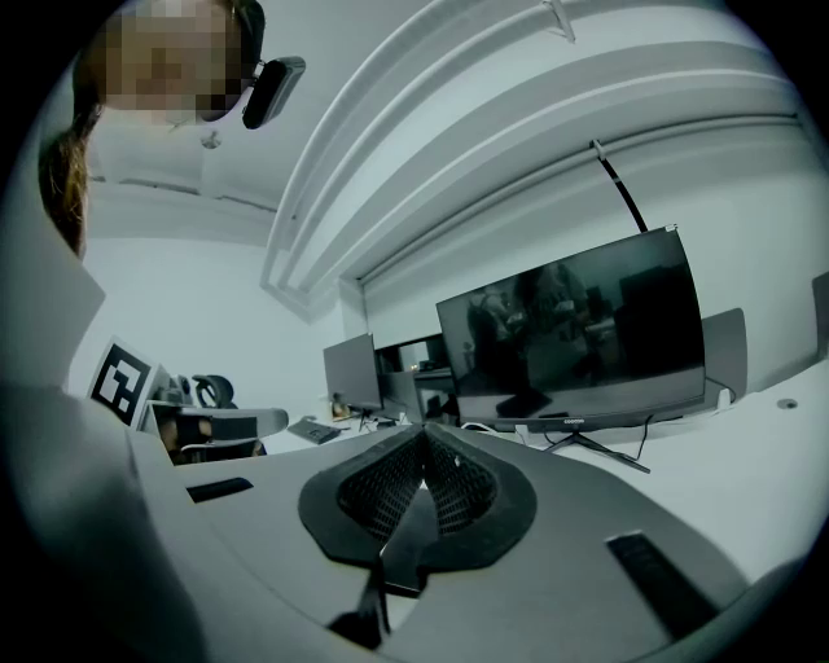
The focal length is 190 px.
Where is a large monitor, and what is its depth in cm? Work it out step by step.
Position in the image: (350, 363)
Edges: (346, 342), (356, 408)
Span in pixels = √((356 − 346)² + (408 − 342)²) = 67 px
Physical span ≈ 35.7 cm
Distance from the camera = focal length × physical span / span in pixels = 190 × 35.7 / 67 = 101.2 cm
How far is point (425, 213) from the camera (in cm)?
93.2
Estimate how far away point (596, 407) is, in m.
0.314
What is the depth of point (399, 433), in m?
0.095
